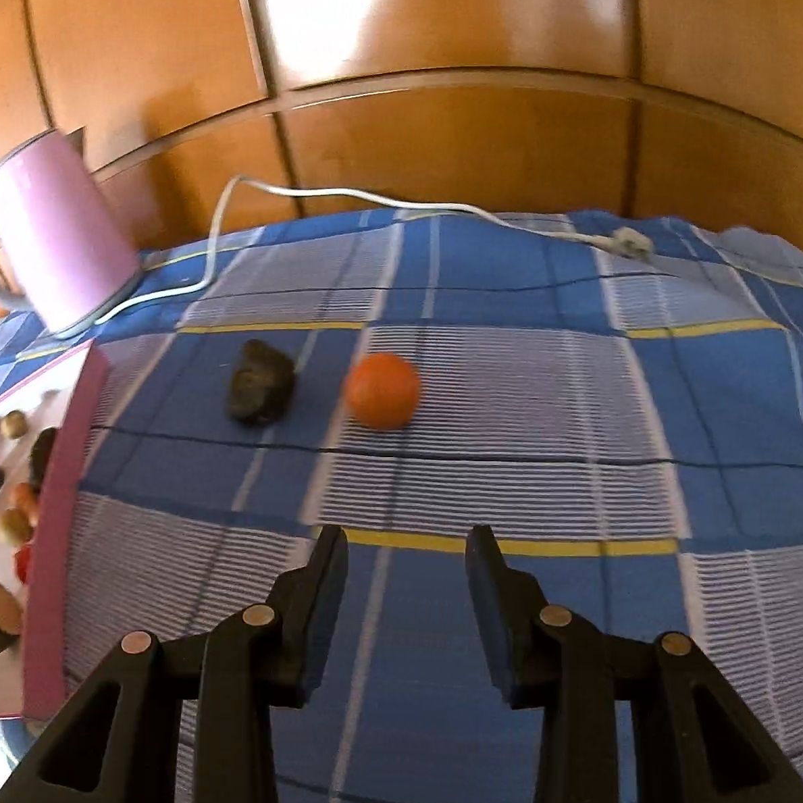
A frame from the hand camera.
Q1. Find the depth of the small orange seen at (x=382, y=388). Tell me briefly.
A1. Roughly 193 millimeters from the viewpoint.

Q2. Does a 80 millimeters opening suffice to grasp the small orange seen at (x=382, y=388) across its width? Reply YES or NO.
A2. YES

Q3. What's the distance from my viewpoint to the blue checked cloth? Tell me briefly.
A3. 185 millimeters or so.

